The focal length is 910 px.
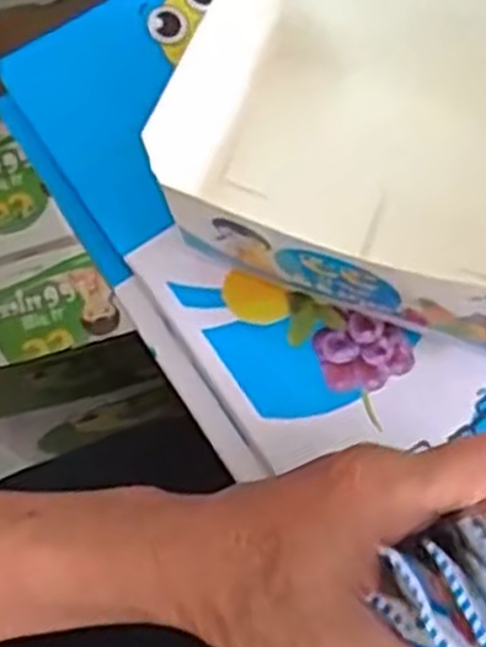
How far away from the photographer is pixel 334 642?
0.965ft

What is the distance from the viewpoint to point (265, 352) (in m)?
0.386

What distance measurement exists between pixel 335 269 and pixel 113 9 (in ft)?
0.590

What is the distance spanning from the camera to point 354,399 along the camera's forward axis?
1.237ft

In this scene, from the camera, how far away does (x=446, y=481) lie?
0.944 ft

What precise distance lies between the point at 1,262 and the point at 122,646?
1.042ft

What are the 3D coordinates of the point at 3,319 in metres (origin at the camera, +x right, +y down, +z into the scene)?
(-0.168, -0.002, 0.653)

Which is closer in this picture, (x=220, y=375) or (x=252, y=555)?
(x=252, y=555)

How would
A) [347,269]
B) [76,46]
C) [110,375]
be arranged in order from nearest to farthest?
[347,269]
[76,46]
[110,375]

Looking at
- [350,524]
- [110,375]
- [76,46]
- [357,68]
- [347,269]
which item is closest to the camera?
[350,524]

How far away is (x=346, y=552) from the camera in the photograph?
0.952 ft

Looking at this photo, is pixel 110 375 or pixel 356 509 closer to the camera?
pixel 356 509

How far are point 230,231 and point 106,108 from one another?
12.8cm

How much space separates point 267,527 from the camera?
30.5 centimetres

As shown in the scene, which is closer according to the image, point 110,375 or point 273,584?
point 273,584

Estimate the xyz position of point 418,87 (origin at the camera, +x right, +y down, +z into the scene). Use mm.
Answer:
(72, -96, 375)

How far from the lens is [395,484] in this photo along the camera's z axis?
290 mm

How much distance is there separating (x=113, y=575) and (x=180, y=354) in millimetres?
114

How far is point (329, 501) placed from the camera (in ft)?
0.975

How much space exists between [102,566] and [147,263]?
0.452 feet

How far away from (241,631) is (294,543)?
3.8 cm

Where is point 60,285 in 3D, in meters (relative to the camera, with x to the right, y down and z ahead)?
(-0.129, -0.026, 0.659)

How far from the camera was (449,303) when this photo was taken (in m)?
0.326
